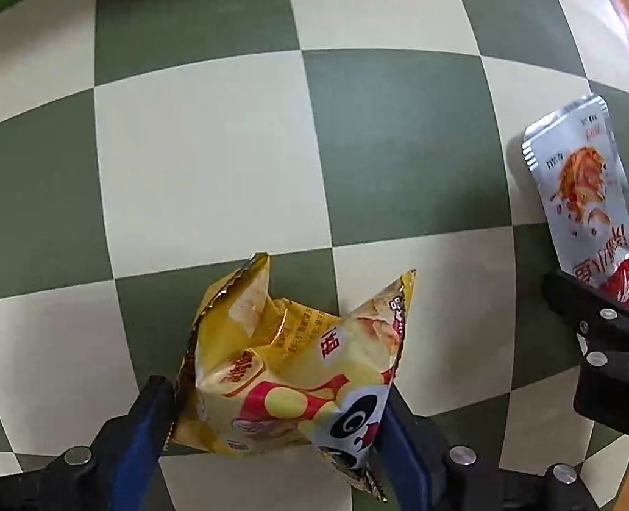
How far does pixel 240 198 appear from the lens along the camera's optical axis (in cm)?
12.0

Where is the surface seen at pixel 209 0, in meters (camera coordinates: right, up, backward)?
(-0.036, 0.098, -0.113)

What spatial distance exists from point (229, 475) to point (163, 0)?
0.614 ft

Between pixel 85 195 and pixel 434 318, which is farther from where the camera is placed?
pixel 434 318

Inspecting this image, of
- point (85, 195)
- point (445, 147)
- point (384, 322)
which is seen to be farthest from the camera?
point (445, 147)

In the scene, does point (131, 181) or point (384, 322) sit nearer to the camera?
point (384, 322)

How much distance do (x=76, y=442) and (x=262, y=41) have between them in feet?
0.558

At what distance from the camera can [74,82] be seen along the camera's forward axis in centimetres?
10.6

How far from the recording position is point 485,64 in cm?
13.4

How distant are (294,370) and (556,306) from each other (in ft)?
0.362

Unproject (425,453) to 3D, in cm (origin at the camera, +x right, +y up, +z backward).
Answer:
(2.6, -4.3, -7.2)

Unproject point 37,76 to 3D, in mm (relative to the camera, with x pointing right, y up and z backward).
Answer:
(-103, 73, -103)

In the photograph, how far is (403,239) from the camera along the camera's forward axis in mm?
130

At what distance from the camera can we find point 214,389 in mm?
79

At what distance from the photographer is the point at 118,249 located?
0.114 m

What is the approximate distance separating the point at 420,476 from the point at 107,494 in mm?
64

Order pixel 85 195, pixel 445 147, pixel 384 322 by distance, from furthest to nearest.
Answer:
pixel 445 147, pixel 85 195, pixel 384 322

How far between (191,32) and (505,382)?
0.613ft

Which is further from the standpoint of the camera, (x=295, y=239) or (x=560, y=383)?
(x=560, y=383)

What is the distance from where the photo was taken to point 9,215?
10.5 cm

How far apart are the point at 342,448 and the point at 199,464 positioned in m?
0.072

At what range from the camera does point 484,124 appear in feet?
0.441

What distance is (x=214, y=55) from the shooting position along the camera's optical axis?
0.115 meters
